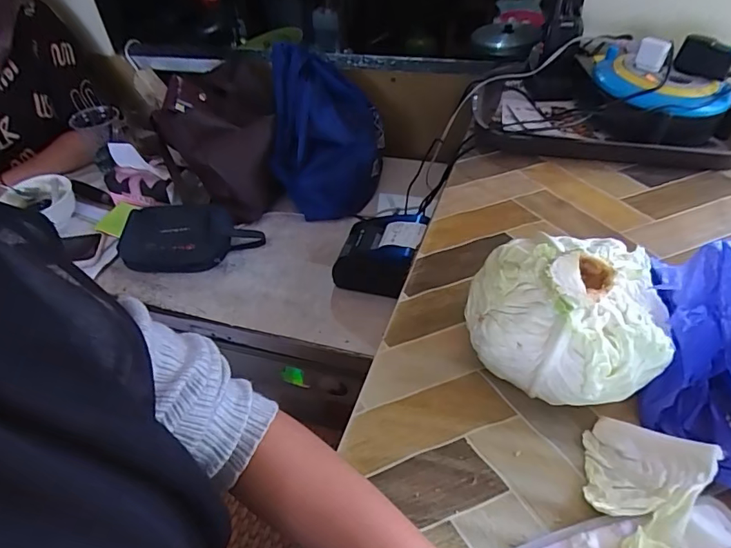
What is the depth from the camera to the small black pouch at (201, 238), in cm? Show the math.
Edges: (118, 243), (266, 239)
Real span across the line of sight: about 25.8 cm
Span in the image = sqrt((266 - 118)^2 + (243 - 239)^2) = 148 px
Focal length: about 480 px
Depth = focal length * real span / span in the image = 480 * 25.8 / 148 = 83.7 cm
